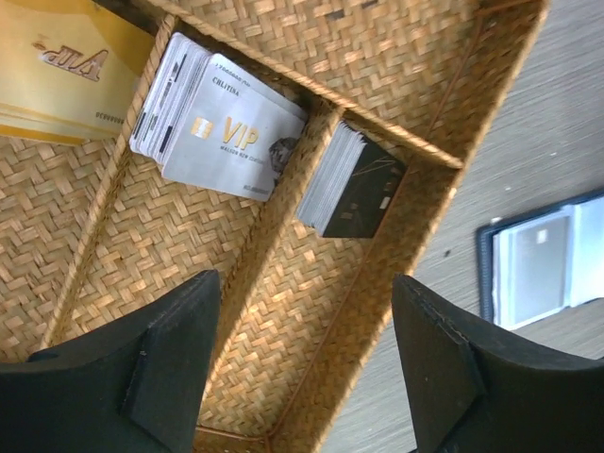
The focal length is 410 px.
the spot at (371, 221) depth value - 26.1cm
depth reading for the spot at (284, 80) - 21.3cm
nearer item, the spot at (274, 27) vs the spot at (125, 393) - the spot at (125, 393)
